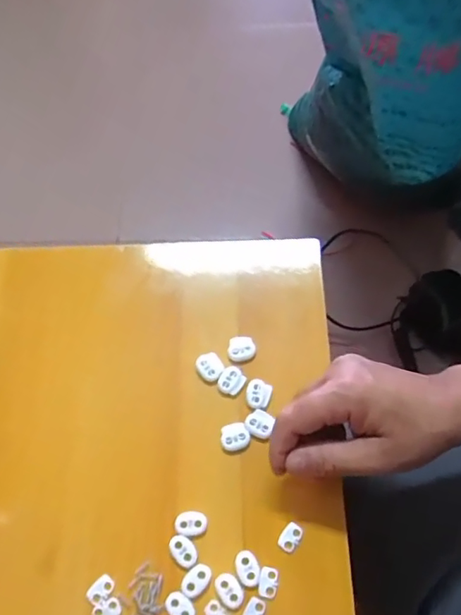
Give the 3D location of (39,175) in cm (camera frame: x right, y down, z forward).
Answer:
(-59.2, -41.0, 170.8)

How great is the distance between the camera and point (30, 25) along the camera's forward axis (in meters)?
1.45

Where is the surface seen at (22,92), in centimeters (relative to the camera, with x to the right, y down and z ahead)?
(-58.9, -61.4, 156.6)

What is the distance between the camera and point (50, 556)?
409mm

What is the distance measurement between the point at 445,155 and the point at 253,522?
0.63m

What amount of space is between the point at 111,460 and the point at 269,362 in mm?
153

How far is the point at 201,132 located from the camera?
59.55 inches

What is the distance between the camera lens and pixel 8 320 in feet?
1.54

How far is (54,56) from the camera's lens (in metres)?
1.49

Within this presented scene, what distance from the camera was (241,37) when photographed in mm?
1270

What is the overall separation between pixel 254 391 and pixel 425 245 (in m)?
0.88

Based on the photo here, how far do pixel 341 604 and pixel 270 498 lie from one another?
3.30 inches

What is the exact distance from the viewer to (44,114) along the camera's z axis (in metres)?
1.60

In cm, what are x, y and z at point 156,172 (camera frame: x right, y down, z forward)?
(-21.6, -40.4, 162.2)

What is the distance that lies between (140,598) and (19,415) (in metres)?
0.17

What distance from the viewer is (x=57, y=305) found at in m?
0.48

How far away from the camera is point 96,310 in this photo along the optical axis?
0.48 meters
